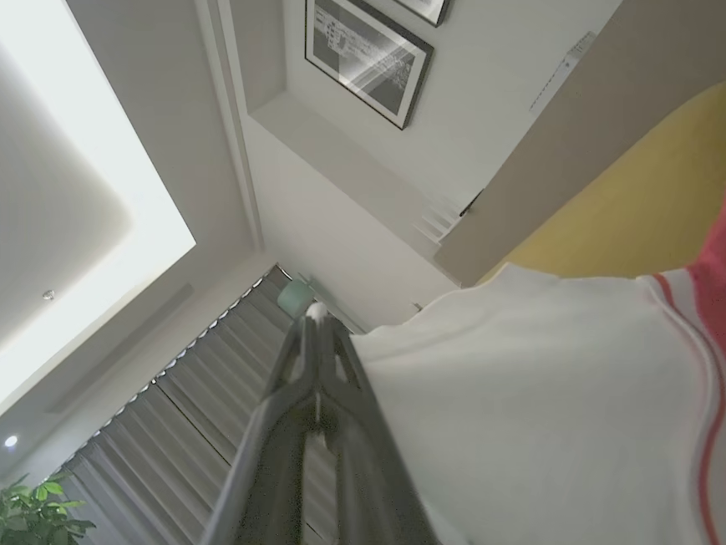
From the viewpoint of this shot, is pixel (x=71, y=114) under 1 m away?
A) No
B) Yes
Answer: A
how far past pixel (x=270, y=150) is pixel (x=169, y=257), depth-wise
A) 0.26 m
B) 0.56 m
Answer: B
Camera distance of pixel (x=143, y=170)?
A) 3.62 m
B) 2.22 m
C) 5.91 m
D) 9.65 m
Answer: B
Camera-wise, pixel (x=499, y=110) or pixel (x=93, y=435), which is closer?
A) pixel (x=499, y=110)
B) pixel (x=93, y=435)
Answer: A
